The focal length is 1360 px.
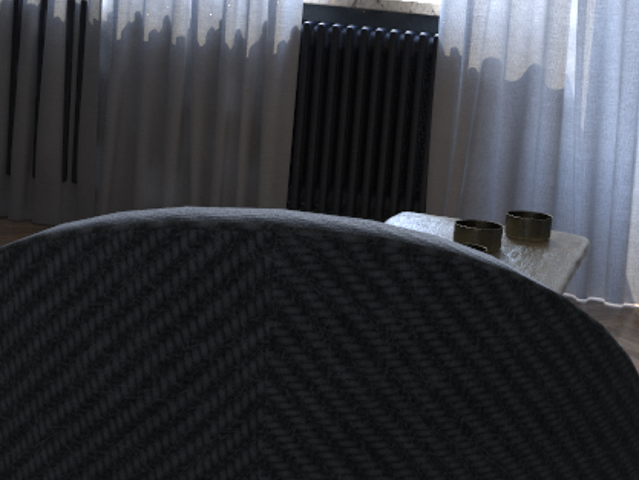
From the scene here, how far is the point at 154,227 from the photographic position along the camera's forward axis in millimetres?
633

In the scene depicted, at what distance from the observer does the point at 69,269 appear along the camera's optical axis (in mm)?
655

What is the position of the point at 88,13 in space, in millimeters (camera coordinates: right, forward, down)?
(-736, 4396, -726)

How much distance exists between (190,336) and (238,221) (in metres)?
0.06

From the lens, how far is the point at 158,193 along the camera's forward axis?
4429 mm

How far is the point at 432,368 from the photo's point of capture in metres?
0.66

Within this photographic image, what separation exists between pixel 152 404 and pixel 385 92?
3571 millimetres

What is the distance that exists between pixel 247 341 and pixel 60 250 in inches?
3.9

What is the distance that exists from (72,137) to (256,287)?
13.0 feet

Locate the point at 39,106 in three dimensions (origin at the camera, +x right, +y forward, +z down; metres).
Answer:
(-0.91, 4.51, -0.44)

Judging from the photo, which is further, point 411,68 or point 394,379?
point 411,68

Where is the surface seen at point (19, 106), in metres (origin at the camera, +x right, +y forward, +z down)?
(-0.97, 4.50, -0.44)

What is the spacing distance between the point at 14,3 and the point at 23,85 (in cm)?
26

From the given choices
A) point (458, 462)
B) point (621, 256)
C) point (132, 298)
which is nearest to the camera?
point (132, 298)

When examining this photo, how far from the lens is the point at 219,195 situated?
14.2 feet

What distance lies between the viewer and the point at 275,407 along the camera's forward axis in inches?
26.0

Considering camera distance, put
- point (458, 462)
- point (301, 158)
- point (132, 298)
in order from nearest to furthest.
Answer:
point (132, 298), point (458, 462), point (301, 158)

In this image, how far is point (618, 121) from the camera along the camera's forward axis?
3.93 m

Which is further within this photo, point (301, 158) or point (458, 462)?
point (301, 158)

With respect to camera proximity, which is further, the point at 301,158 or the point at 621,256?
the point at 301,158

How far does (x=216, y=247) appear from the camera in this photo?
0.63 metres

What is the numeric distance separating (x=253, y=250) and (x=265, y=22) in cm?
368

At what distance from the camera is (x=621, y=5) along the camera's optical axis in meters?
3.91
